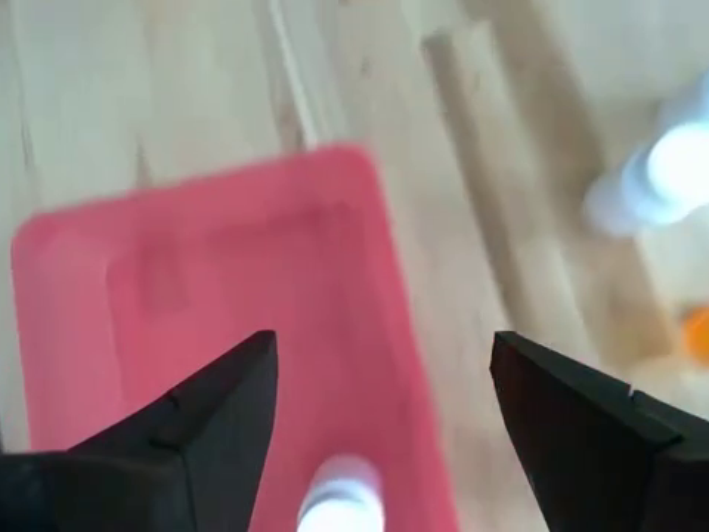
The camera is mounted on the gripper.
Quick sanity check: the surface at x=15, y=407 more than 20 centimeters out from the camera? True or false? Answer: True.
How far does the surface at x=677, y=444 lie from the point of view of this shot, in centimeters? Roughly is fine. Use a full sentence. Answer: The z-distance from the camera to the surface at x=677, y=444 is 6 centimeters.
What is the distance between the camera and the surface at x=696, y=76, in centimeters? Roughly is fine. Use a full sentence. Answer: From the viewpoint of this photo, the surface at x=696, y=76 is 30 centimeters away.
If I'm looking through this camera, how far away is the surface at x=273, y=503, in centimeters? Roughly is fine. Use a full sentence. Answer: The surface at x=273, y=503 has a depth from the camera of 27 centimeters.
